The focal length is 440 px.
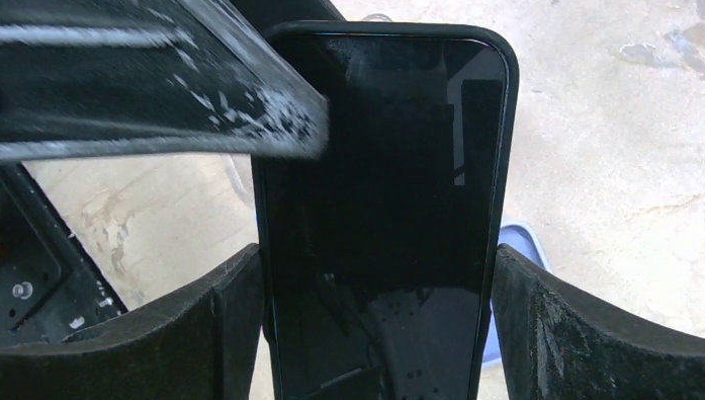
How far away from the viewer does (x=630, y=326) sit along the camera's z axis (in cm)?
7.6

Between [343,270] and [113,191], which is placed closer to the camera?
[343,270]

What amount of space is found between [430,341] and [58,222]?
34.7 centimetres

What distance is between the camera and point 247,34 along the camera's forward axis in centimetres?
8.8

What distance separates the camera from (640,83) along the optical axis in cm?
25.3

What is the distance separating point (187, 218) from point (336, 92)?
249mm

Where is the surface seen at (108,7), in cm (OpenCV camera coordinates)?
(-4.5, -3.6, 8.5)

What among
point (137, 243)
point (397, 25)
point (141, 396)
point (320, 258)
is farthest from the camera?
point (137, 243)

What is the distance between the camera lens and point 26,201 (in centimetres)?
37.8

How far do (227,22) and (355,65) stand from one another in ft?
0.135

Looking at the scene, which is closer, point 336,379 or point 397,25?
point 397,25

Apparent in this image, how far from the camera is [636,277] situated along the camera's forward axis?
0.240 metres

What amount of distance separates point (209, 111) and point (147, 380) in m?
0.052

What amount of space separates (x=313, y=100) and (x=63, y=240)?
1.145 ft

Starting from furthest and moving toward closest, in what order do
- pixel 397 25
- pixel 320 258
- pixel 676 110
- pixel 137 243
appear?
pixel 137 243 > pixel 676 110 > pixel 320 258 > pixel 397 25

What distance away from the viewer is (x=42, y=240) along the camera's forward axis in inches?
14.18

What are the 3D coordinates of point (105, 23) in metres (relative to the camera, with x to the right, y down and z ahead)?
(-0.046, -0.033, 0.086)

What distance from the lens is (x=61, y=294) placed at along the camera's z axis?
356 millimetres

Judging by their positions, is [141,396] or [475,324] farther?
[475,324]

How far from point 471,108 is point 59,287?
14.35 inches

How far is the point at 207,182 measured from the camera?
0.335 meters

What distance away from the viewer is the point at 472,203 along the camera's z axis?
0.128 m

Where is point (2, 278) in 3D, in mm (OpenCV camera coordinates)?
(-279, 63, 368)
